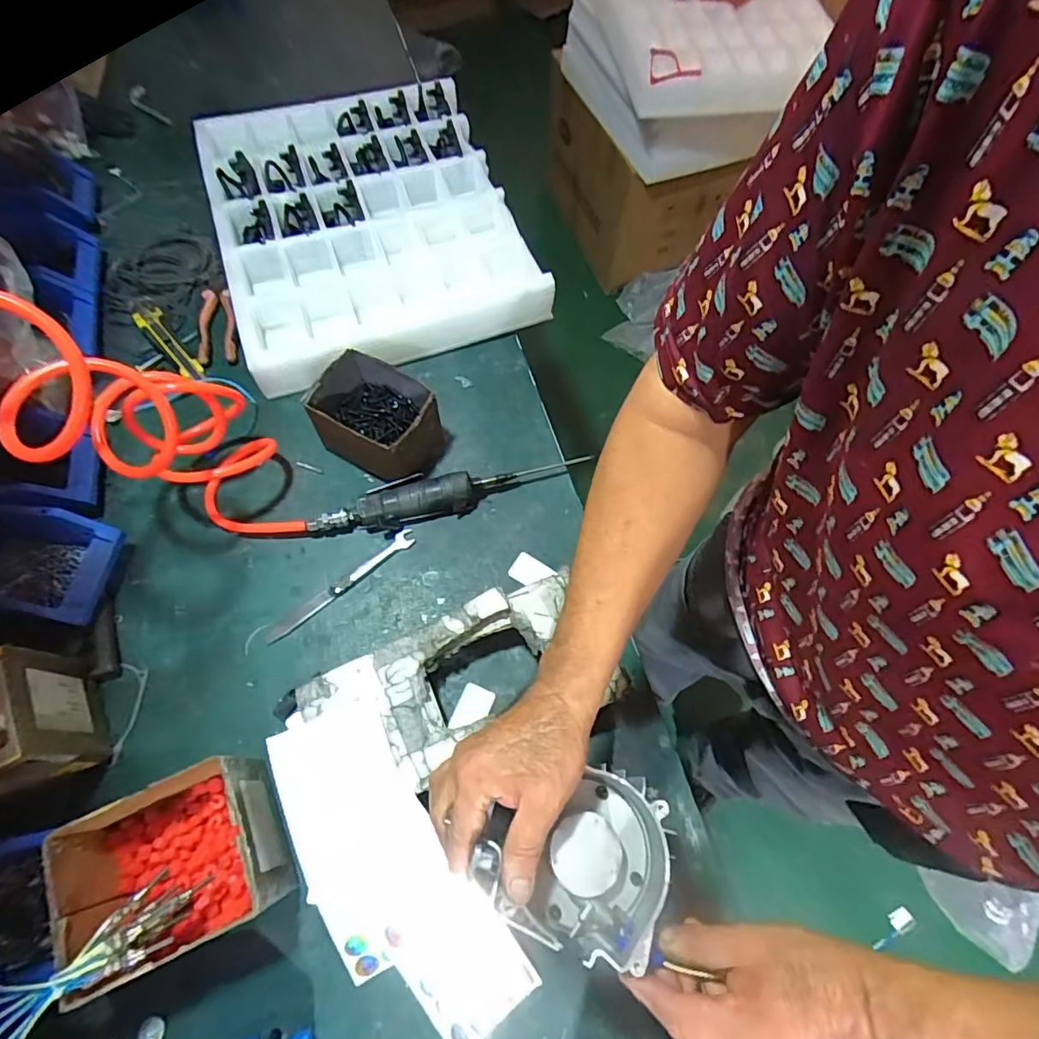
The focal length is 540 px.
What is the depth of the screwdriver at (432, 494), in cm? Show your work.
Edges: (306, 523), (593, 460)
Real size across the line of sight ≈ 37.8 cm
Size in the image = √((593 − 306)² + (523 − 460)²) = 294 px
Distance from the camera = focal length × real size ÷ size in the image = 540 × 37.8 ÷ 294 = 69.4 cm
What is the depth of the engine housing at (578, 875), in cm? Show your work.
Edges: (588, 767), (588, 968)
Real size across the line of sight ≈ 14.4 cm
Size in the image = 968 − 767 = 201 px
Distance from the camera = focal length × real size ÷ size in the image = 540 × 14.4 ÷ 201 = 38.7 cm
